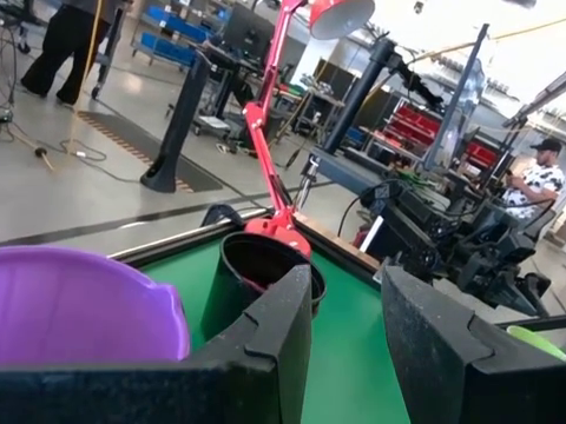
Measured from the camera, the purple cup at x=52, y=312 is 0.32 meters away.
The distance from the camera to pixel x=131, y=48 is 5.86 meters.
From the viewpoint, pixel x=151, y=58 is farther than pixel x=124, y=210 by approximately 3.47 meters.
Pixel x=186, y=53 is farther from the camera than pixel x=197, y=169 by 2.02 meters.
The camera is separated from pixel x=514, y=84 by 4.44 meters.
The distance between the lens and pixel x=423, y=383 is 0.07 meters.
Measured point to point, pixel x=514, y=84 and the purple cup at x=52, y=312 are 5.37 meters apart.
